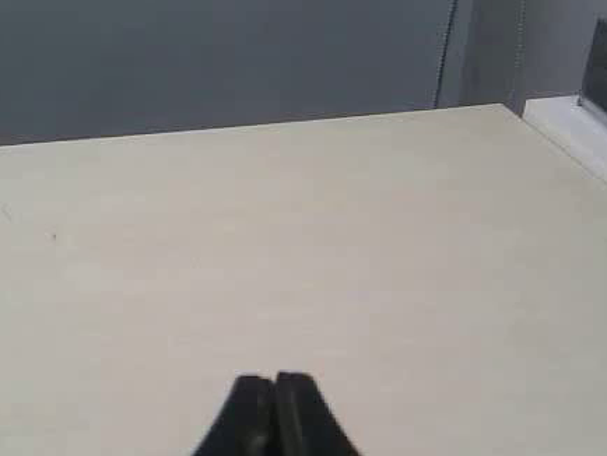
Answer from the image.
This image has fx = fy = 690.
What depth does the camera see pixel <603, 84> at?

25.3 inches

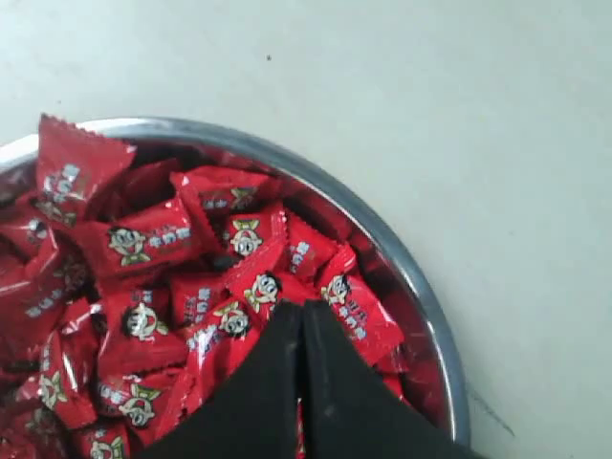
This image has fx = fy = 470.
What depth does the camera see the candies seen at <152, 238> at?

6.5 inches

